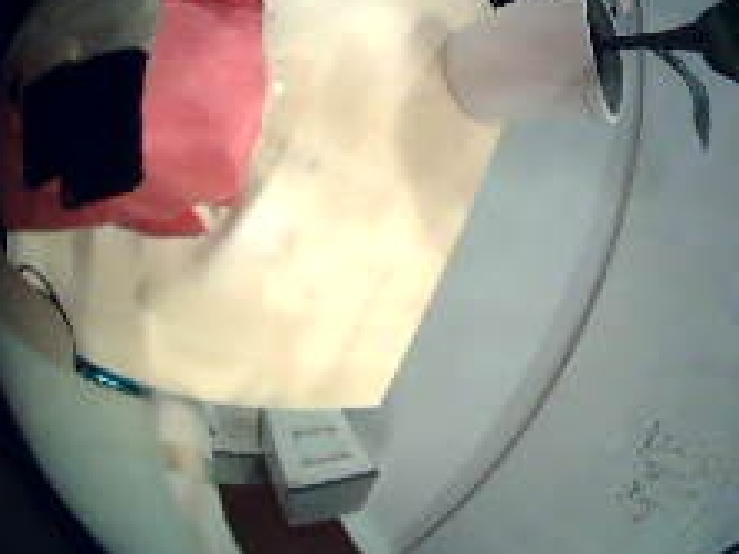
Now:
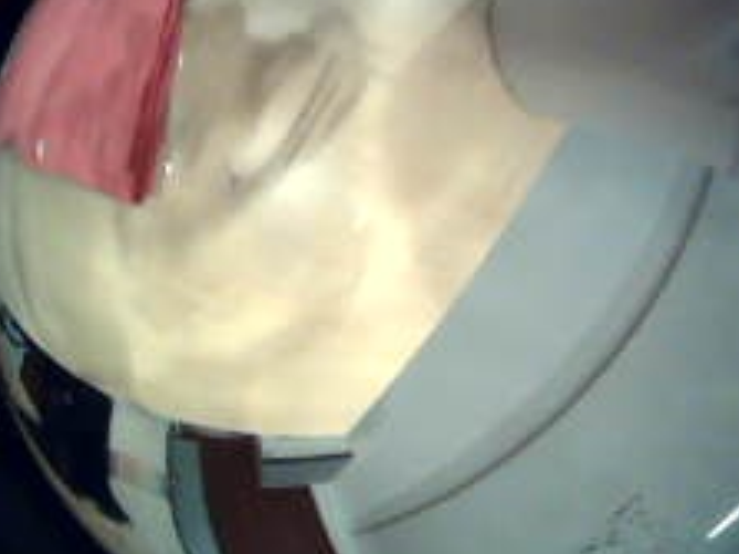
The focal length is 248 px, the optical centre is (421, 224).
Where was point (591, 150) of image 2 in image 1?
[536, 150]
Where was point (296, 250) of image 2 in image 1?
[348, 210]
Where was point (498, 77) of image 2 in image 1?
[453, 99]
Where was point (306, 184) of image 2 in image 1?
[354, 166]
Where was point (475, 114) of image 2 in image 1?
[443, 123]
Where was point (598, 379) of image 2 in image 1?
[584, 329]
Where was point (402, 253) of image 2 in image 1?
[411, 214]
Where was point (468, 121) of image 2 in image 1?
[440, 127]
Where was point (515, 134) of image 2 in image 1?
[469, 134]
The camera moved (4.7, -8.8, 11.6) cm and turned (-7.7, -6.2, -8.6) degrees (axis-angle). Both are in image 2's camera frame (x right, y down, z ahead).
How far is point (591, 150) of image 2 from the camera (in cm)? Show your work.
Match in image 1: (536, 150)
Lens distortion: too large to triangulate
Depth ≈ 63.2 cm
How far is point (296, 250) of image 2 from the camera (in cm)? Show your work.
Match in image 1: (348, 210)
Lens distortion: too large to triangulate
Depth ≈ 18.2 cm
